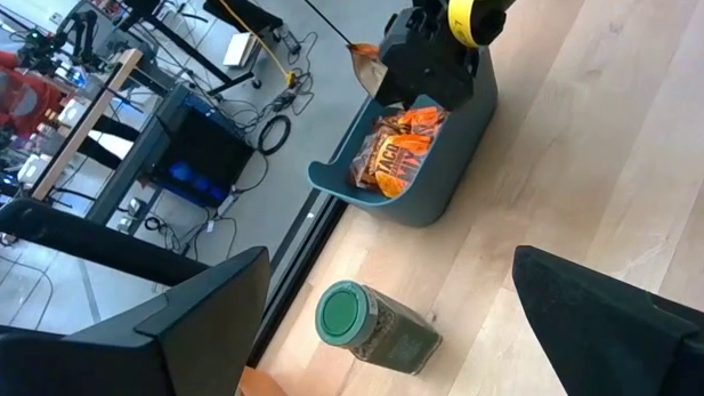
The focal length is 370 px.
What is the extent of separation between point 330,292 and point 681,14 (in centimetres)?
37.9

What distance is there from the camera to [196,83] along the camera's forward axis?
3401mm

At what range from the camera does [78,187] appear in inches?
112.65

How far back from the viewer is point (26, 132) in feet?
8.94

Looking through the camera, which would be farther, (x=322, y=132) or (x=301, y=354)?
(x=322, y=132)

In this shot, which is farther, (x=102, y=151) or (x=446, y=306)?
(x=102, y=151)

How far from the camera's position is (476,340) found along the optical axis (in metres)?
0.29

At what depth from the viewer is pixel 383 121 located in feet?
1.44

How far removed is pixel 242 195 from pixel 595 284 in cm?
239.3

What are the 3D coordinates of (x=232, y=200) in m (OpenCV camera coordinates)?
(-0.775, 0.015, 2.397)

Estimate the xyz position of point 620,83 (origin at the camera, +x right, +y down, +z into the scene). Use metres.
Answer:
(0.235, -0.100, 0.320)

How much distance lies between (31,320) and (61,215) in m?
2.54

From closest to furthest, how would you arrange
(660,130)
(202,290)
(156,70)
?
(202,290), (660,130), (156,70)

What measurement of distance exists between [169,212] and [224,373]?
3101mm

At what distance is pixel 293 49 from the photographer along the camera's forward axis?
113.46 inches

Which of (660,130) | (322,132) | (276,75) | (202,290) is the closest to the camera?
(202,290)

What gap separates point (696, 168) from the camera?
0.26 meters

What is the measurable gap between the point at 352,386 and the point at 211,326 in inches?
12.02

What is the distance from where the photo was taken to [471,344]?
11.56 inches

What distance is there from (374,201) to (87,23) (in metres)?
2.86

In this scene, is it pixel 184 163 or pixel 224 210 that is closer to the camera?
pixel 184 163

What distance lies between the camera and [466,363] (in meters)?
0.29

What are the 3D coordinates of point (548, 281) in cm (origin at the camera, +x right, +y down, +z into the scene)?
(4.8, 2.0, 8.9)
